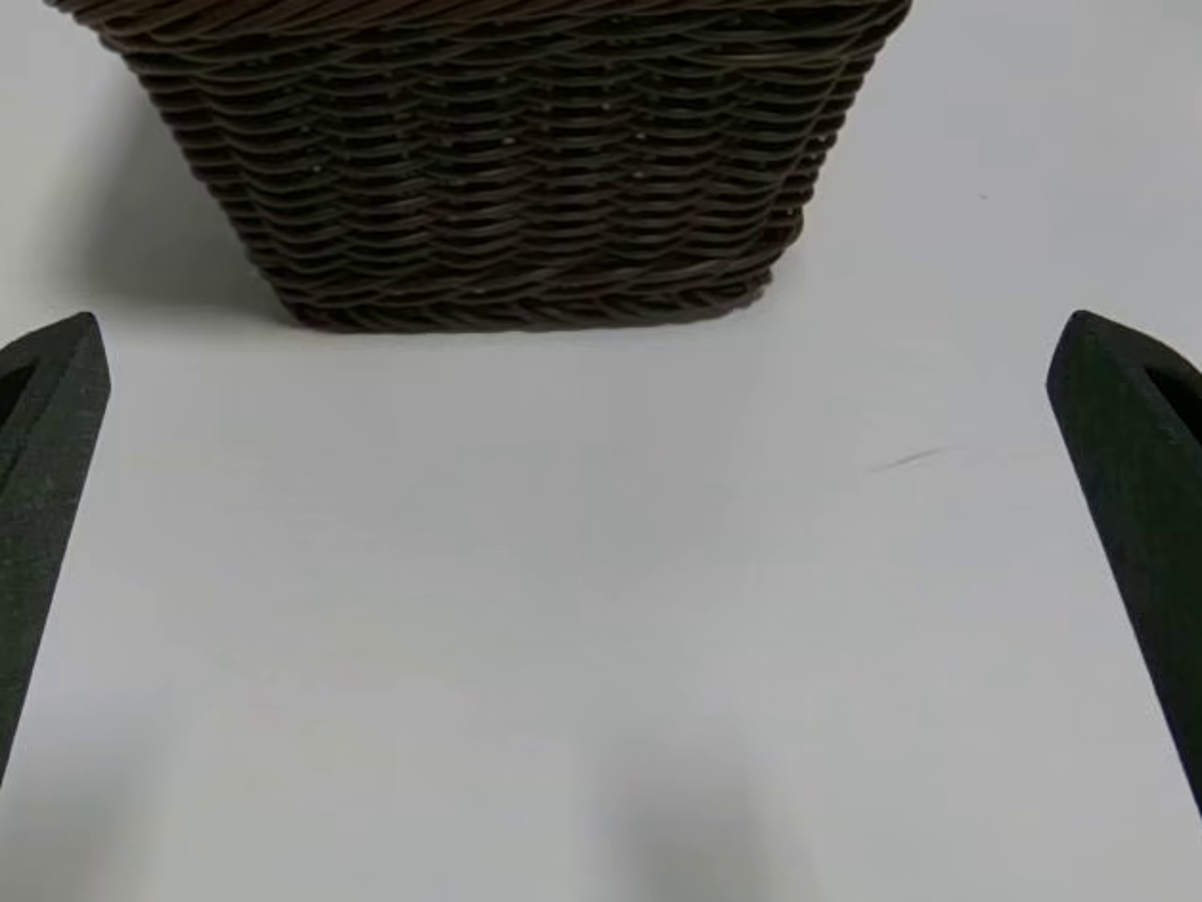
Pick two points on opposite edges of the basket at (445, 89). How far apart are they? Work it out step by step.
Real span: about 16.9 cm
Opposite edges: (79, 20), (900, 20)
Apparent span = 900 - 79 = 821 px
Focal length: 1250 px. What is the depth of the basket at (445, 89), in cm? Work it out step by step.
Distance = focal length * real span / apparent span = 1250 * 16.9 / 821 = 25.7 cm
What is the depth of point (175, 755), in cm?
22.9
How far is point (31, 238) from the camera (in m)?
0.37
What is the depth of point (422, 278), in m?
0.32
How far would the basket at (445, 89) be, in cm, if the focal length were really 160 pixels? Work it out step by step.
Distance = focal length * real span / apparent span = 160 * 16.9 / 821 = 3.3 cm
